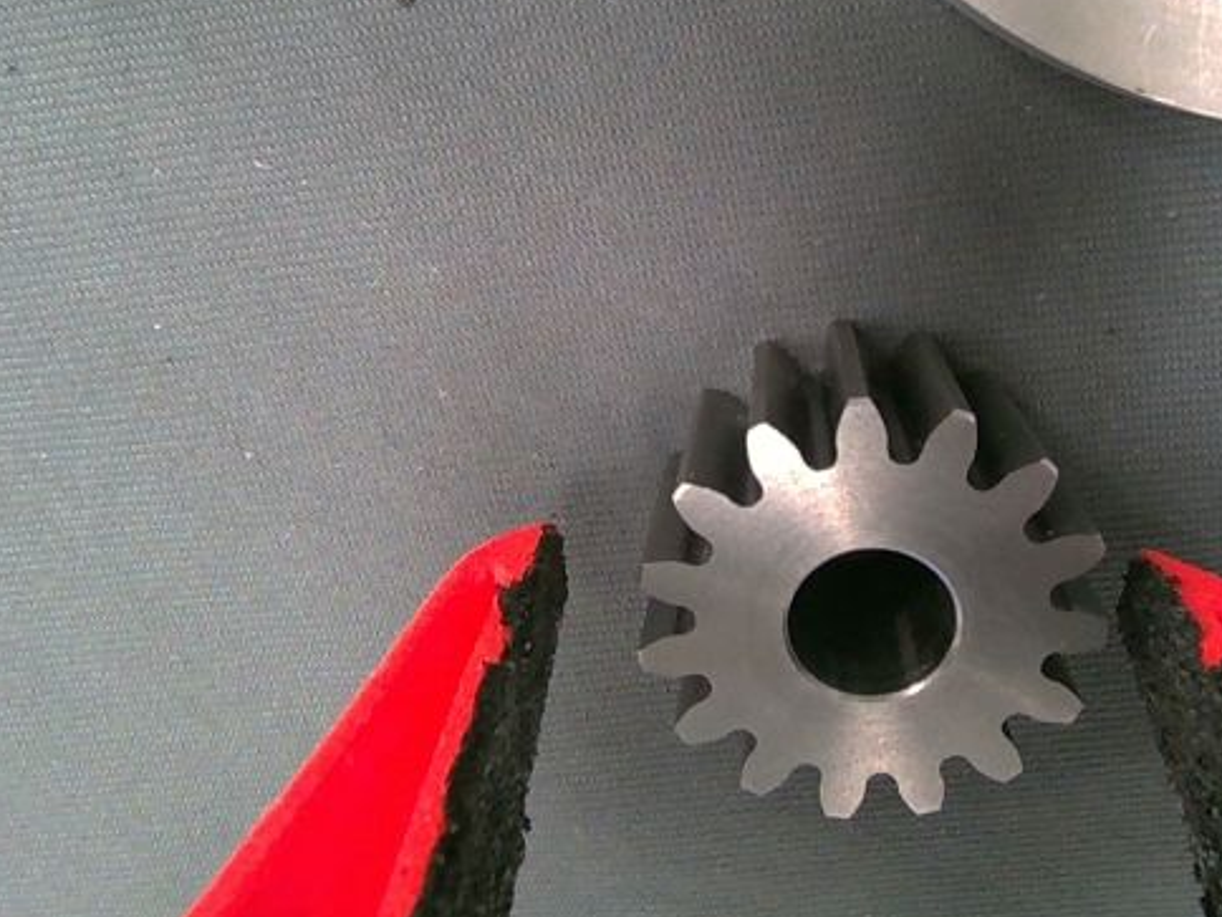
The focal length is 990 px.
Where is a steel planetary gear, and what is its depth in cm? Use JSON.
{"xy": [857, 574], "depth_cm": 10.4}
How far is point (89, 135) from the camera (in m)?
0.10
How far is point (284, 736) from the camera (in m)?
0.12
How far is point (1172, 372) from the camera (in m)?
0.10
